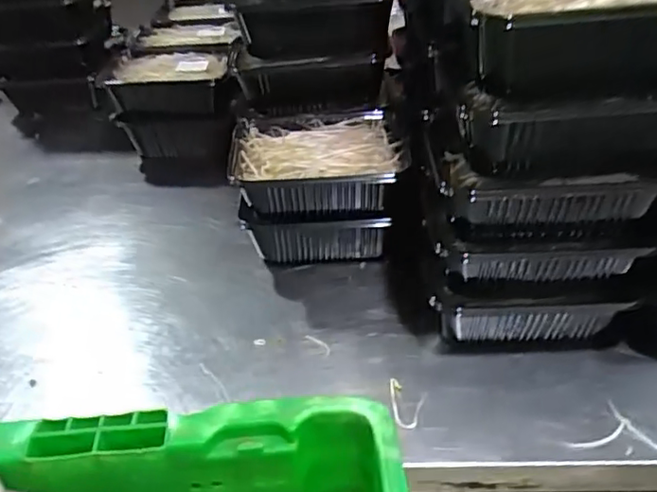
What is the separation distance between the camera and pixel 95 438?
404 mm

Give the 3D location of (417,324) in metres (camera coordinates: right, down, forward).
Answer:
(0.085, 0.076, 0.585)

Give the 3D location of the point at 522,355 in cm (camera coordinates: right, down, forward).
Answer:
(17.7, 10.0, 55.7)

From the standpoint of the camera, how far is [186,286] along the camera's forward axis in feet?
2.129

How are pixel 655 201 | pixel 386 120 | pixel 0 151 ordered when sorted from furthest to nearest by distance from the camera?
pixel 0 151 > pixel 386 120 > pixel 655 201

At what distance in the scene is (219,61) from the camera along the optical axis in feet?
2.662

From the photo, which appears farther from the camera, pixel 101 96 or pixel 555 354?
pixel 101 96

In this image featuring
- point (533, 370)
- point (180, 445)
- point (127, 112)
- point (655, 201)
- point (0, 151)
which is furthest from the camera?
point (0, 151)

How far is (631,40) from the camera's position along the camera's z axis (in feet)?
1.399

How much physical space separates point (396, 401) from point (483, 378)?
0.083 metres

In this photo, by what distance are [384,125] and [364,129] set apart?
0.024m

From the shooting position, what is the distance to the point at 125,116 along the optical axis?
0.832 m

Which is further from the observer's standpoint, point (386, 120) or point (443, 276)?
point (386, 120)

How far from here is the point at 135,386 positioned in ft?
1.797

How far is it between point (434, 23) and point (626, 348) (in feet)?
1.190

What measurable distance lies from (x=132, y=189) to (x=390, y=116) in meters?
0.358

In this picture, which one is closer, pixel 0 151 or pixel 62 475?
pixel 62 475

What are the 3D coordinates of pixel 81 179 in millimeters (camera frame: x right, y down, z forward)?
(-339, -92, 825)

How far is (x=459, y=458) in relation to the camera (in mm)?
470

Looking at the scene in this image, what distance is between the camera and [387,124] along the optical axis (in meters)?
0.655

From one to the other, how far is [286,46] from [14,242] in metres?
0.409

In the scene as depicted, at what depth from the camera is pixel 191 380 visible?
1.800 ft

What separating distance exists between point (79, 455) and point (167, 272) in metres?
0.299
